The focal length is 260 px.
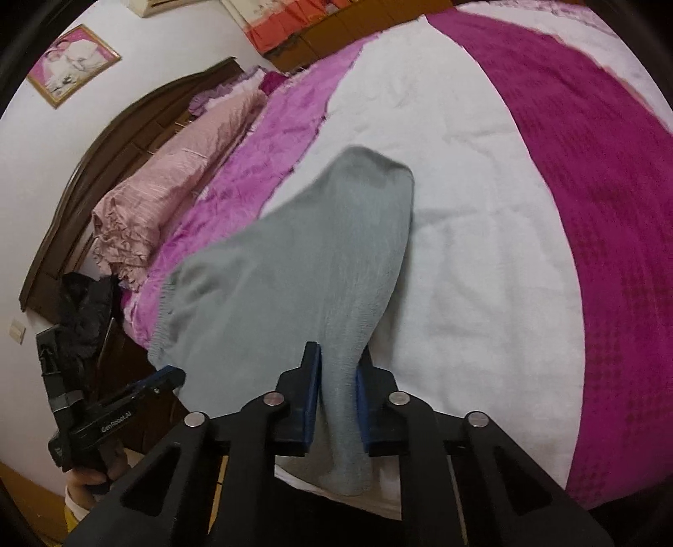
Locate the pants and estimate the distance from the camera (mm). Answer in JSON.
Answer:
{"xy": [294, 261], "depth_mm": 185}

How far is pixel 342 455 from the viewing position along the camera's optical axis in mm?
92

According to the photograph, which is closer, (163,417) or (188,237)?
(188,237)

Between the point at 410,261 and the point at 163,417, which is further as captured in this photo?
the point at 163,417

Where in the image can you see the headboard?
(105,139)

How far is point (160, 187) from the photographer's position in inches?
21.32

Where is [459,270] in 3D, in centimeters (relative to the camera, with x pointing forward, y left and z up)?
(12.4, -6.4, 0.6)

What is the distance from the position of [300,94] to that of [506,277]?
2.675 ft

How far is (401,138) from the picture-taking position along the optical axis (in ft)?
0.701

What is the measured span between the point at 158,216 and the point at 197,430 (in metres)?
0.660

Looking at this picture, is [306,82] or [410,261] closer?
[410,261]

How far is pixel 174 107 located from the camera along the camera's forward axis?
105.6 centimetres

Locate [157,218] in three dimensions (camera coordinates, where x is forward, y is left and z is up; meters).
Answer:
(0.529, 0.453, 0.163)

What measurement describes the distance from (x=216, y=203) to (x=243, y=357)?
1.286 ft

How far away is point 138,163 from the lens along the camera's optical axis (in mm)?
919

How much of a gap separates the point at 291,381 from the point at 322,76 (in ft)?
2.978

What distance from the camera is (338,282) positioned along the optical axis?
14.5 cm

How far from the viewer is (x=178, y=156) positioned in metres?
0.621

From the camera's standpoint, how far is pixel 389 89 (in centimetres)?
30.4
